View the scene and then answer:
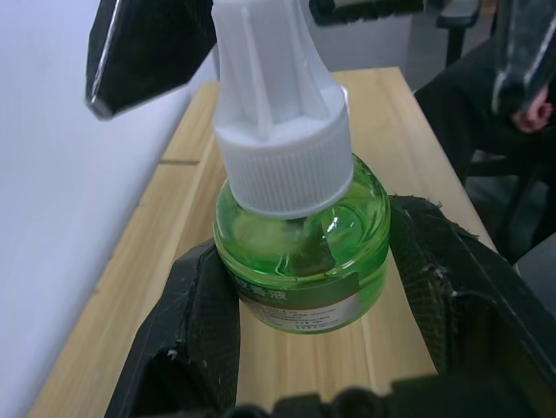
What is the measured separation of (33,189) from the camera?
0.259 meters

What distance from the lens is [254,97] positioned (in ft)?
0.207

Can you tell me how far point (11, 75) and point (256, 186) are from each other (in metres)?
0.254

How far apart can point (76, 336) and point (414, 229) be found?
0.277m

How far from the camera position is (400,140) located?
41.6 cm

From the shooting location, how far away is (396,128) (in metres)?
0.439

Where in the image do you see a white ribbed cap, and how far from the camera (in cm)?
[278,110], 6.4 cm

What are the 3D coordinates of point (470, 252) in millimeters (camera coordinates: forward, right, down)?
(69, 35, 8)

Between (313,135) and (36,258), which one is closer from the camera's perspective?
(313,135)

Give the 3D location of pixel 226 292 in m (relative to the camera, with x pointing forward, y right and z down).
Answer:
(0.086, -0.012, 0.019)

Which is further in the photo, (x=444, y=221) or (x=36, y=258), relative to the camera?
(x=36, y=258)

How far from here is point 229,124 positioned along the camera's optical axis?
6.8 cm

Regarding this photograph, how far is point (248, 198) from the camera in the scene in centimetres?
7.3

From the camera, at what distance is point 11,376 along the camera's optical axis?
0.789 feet

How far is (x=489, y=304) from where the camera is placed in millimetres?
61

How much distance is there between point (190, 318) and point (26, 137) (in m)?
0.252

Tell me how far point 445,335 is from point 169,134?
1.536 ft
